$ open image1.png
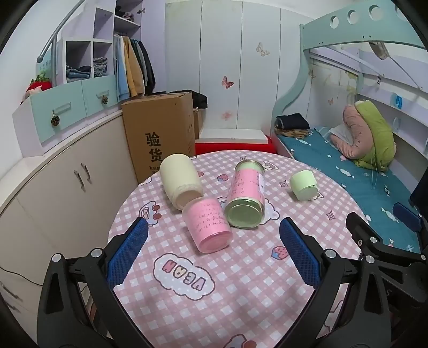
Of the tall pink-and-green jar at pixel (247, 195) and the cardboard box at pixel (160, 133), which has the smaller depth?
The tall pink-and-green jar.
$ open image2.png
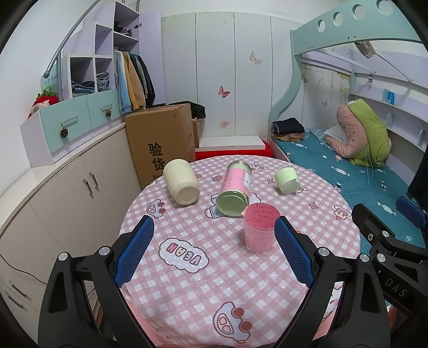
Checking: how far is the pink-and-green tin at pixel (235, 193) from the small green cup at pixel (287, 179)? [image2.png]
About 14.4cm.
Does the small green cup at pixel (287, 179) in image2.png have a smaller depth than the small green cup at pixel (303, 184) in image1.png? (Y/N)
N.
